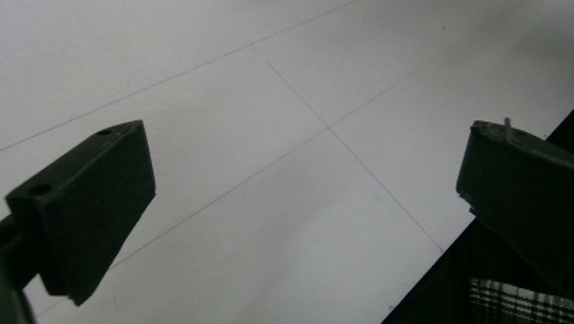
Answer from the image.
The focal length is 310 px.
Please estimate how far the point at (451, 235) lies from the point at (99, 162). I need it in cm. No need to be exact.
20 cm
How far away does the point at (319, 267) sit from the point where this was shot in cm? No need to be exact.
I'd say 17 cm.
Measure the straight-line distance from the point at (319, 267) to the point at (302, 156). I need it in cm. No need to be exact.
The distance is about 7 cm.
Which is further into the scene, the point at (174, 284) or the point at (451, 235)?
It's the point at (451, 235).
What's the distance to the point at (302, 156) from the camera position in cm? No need to be exact.
About 20 cm from the camera.
Distance between the point at (358, 174) and the point at (174, 284) please
I need it in cm. No need to be exact.
Roughly 13 cm.
Depth reading at the point at (309, 278) in cm? No need to be exact.
Roughly 17 cm from the viewpoint.
